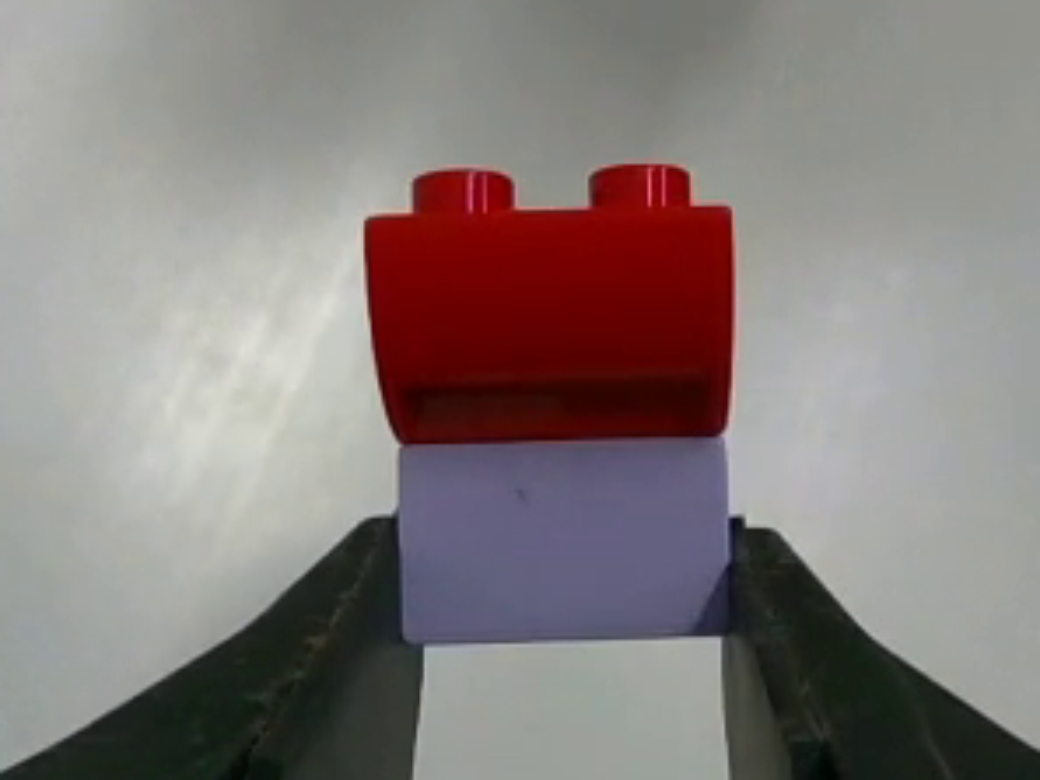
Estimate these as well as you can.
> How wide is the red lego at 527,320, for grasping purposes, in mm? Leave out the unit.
31
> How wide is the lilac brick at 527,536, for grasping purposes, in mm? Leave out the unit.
19
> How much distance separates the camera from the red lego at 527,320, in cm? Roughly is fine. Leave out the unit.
12
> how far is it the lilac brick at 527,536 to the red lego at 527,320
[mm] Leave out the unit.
22
